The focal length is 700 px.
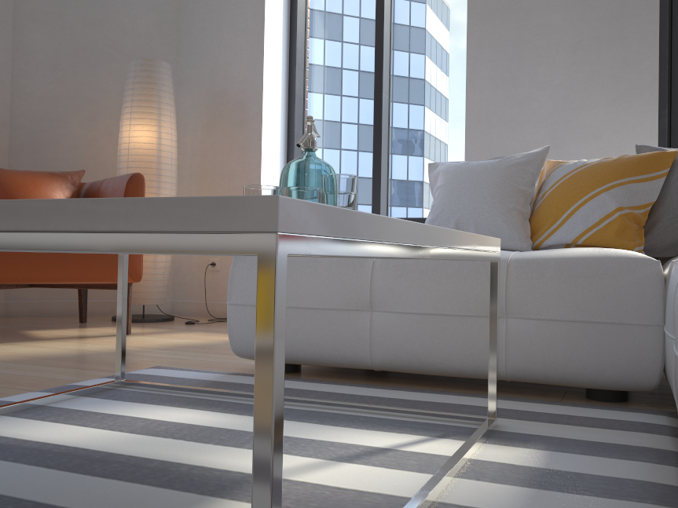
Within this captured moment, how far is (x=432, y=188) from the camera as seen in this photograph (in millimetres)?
2989

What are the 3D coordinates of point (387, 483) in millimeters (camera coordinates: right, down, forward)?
(83, 388, 1181)

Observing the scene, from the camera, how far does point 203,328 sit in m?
3.80

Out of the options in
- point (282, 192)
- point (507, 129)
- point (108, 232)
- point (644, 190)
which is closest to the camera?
point (108, 232)

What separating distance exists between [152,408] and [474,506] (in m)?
0.94

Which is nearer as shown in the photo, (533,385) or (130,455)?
(130,455)

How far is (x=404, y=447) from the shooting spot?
141cm

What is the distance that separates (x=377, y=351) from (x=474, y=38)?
239cm

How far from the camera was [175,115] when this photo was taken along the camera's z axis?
425 cm

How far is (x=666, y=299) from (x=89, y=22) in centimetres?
394

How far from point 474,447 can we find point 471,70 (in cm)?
291

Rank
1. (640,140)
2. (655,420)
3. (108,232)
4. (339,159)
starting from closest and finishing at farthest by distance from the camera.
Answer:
(108,232) → (655,420) → (640,140) → (339,159)

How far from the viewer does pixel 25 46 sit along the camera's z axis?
432 cm

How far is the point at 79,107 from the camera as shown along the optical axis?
175 inches

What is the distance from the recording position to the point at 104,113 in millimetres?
4489

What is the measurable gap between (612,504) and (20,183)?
3.19 metres

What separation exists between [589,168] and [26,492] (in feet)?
6.99

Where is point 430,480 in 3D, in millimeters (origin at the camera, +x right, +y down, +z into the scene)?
(151, 371, 1144)

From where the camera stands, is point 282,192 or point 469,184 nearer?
point 282,192

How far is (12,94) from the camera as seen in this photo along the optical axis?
4297 millimetres

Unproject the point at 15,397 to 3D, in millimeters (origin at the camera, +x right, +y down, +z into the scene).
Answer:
(-842, 374, 1849)

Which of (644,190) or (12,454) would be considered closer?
(12,454)

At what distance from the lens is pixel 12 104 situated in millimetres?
4296
